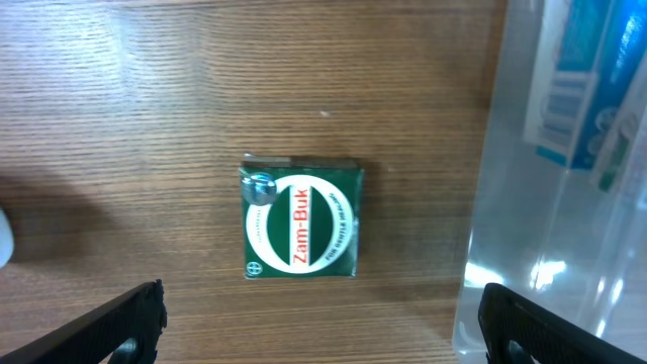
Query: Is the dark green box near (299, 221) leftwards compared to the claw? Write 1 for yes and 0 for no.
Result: 1
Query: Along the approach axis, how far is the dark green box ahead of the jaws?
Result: 7.5 centimeters
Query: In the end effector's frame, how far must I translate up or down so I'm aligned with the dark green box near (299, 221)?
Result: down by 2.2 centimeters
